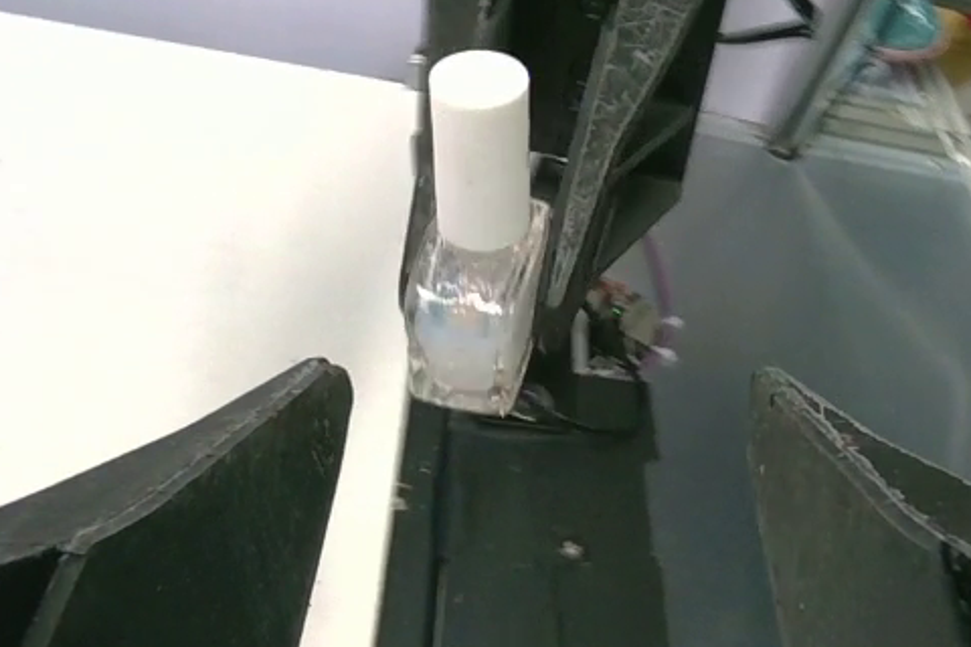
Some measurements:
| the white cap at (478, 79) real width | 1.5 cm |
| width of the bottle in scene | 2.2 cm |
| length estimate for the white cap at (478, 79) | 3.4 cm |
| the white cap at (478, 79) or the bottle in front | the white cap |
